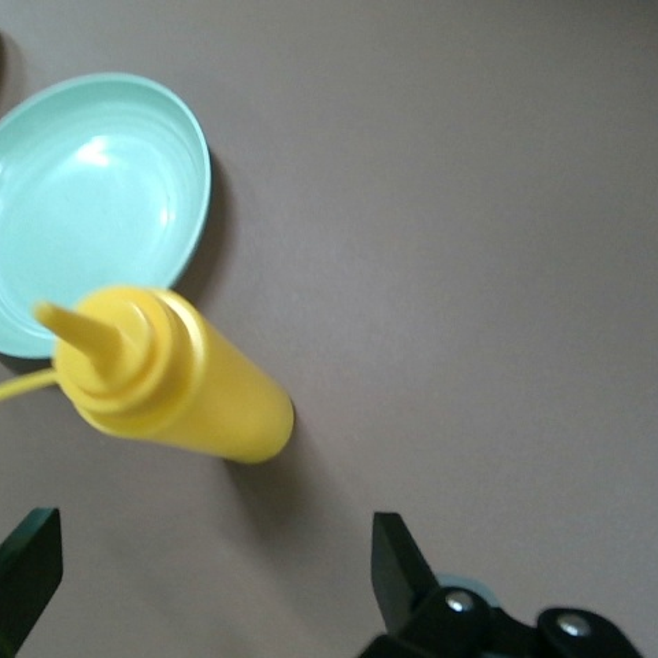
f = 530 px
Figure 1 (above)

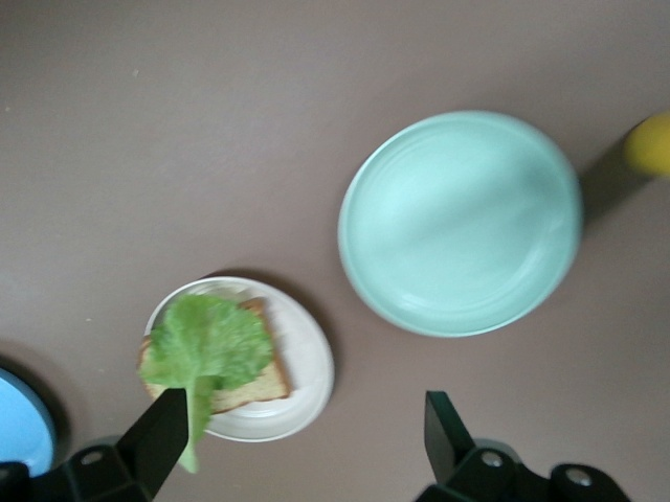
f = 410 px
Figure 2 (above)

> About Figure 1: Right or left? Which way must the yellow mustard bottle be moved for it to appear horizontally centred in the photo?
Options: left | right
right
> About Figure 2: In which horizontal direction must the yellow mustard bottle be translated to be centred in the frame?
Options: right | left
left
